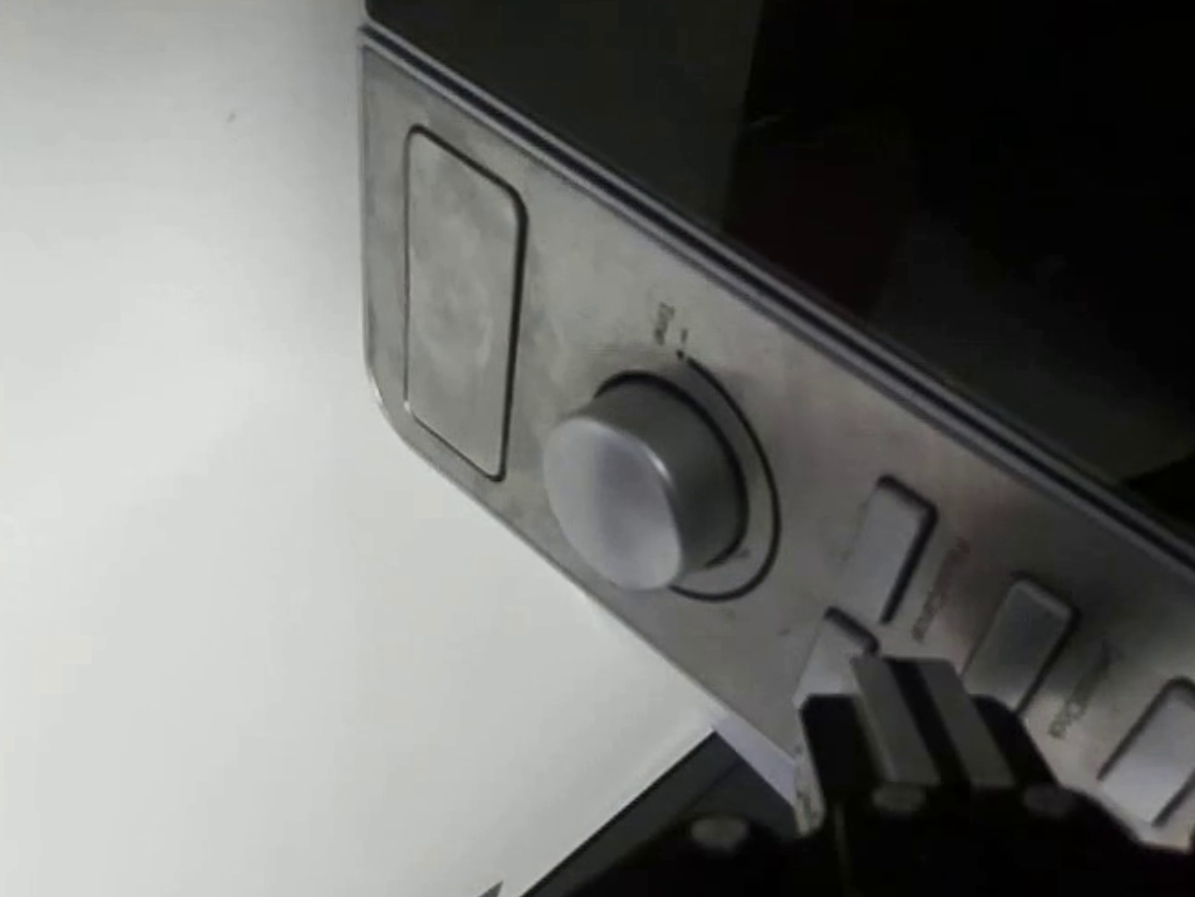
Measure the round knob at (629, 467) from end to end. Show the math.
Actual size ≈ 3.0 cm
Endpoints: (586, 406), (702, 568)
Size in the image = √((702 - 586)² + (568 - 406)²) = 199 px
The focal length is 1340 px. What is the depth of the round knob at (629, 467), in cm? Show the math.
Distance from the camera = focal length · actual size / size in the image = 1340 · 3.0 / 199 = 20.2 cm
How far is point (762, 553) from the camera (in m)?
0.204
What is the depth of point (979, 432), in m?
0.164
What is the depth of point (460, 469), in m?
0.256
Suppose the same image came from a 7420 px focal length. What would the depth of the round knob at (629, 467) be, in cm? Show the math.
Distance from the camera = focal length · actual size / size in the image = 7420 · 3.0 / 199 = 111.9 cm
